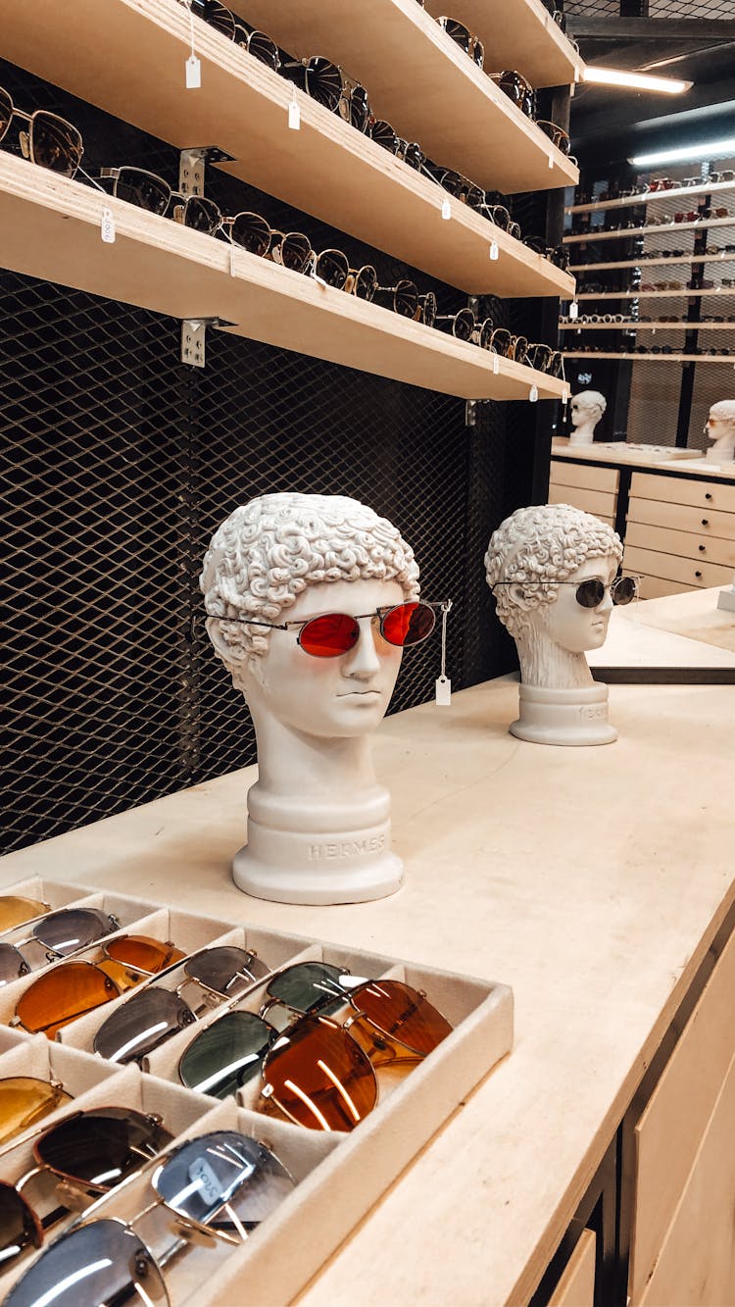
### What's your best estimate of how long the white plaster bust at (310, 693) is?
~29.9 cm

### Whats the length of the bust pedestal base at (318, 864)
~12.8 cm

